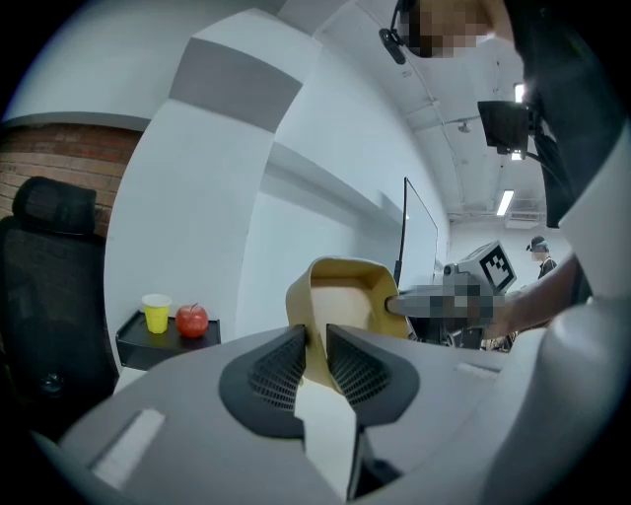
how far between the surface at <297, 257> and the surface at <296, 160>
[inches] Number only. 18
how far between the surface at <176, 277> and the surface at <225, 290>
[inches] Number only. 5
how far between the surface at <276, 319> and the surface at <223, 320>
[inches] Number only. 13
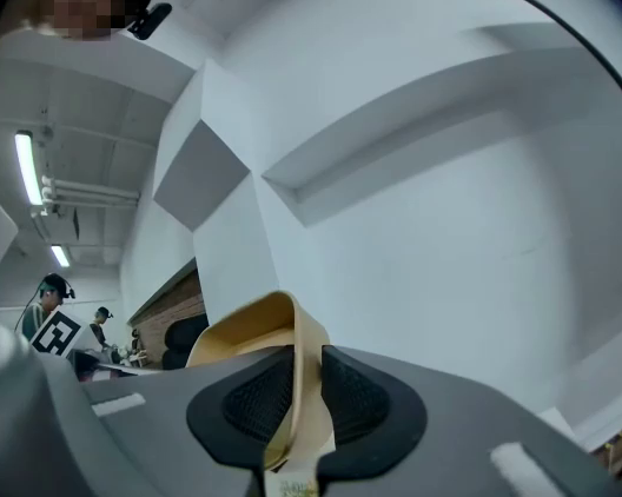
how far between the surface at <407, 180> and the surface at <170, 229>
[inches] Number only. 51
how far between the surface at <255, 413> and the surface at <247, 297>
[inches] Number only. 17
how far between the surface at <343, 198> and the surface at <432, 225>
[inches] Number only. 10
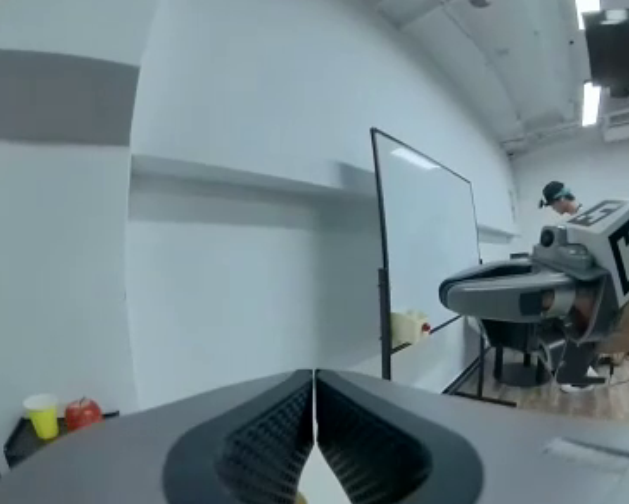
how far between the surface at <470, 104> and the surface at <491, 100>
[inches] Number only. 11
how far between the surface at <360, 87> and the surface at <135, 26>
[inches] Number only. 44
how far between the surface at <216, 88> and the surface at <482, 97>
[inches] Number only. 130
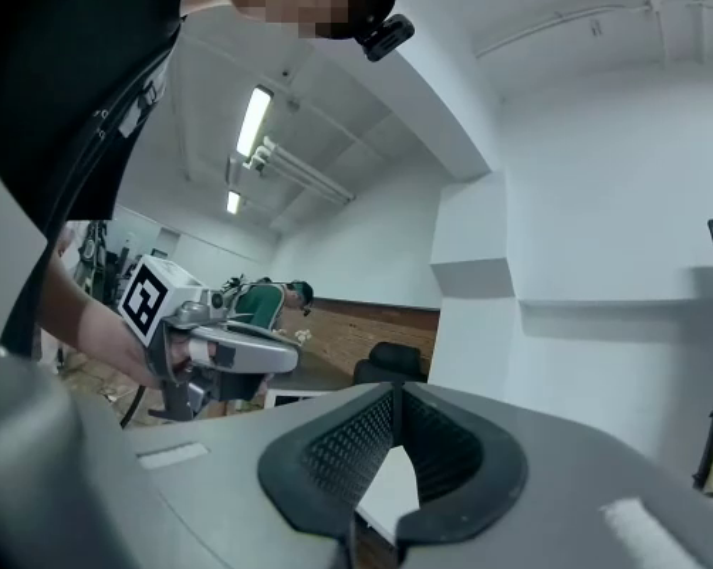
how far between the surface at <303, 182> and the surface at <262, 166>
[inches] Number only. 28
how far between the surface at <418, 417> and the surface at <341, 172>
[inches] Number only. 123
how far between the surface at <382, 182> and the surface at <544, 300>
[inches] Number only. 83
